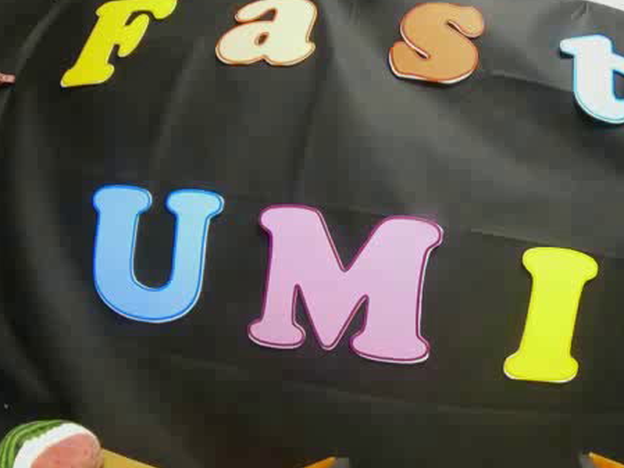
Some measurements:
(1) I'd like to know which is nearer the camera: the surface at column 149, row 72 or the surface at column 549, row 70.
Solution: The surface at column 549, row 70
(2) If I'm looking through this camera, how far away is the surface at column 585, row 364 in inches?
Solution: 29.6 inches
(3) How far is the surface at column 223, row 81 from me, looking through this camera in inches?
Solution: 37.7 inches
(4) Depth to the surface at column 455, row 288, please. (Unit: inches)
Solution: 32.2 inches
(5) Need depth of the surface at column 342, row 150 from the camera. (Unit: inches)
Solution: 34.8 inches
